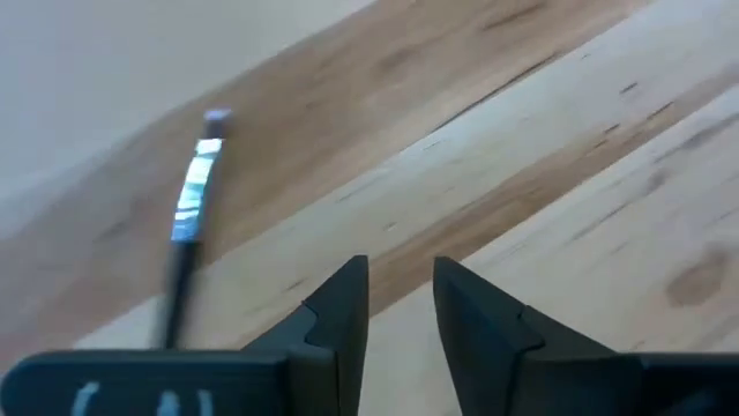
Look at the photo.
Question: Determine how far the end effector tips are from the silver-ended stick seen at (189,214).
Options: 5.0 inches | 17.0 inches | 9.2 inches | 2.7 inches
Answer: 2.7 inches

